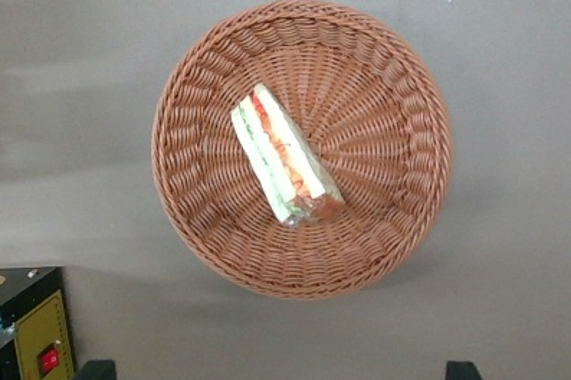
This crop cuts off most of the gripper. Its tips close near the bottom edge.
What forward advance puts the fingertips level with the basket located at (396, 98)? 0.423m.
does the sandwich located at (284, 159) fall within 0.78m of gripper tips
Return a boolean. True
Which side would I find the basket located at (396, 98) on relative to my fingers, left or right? Right.
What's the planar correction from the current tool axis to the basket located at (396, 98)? 0.084m to the right; 0.078m up.
